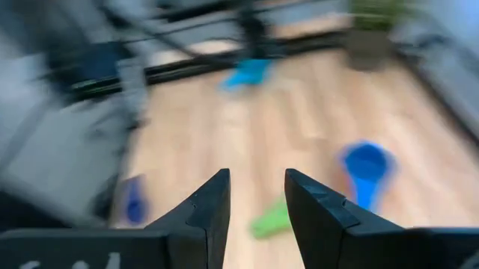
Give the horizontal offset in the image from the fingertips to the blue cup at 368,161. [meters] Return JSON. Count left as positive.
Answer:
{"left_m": -0.222}
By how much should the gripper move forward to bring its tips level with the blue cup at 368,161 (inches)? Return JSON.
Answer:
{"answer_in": 11.5}
